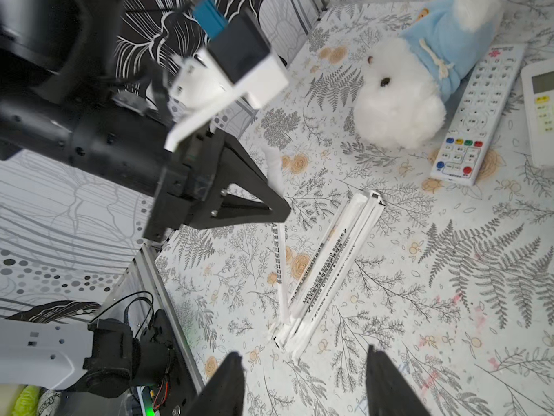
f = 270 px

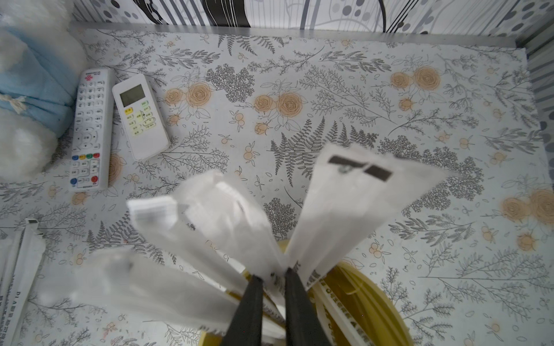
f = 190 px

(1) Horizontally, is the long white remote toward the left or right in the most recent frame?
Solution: left
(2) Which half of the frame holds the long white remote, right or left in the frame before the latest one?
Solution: right
